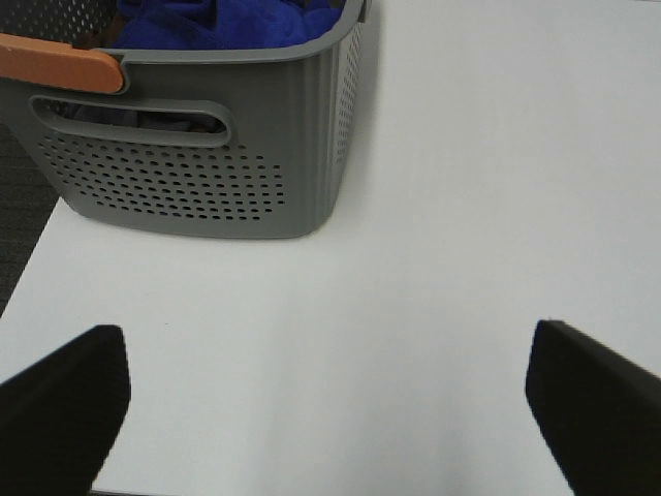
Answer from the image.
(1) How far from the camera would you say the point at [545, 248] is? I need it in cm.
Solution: Approximately 42 centimeters.
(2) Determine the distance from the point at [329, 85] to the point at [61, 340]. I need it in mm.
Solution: Close to 269 millimeters.
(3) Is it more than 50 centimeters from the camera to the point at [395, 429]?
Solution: No.
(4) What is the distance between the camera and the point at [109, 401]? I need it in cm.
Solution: I'd estimate 11 centimeters.
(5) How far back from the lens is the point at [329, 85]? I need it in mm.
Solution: I'd say 293 millimeters.
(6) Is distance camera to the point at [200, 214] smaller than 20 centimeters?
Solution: No.
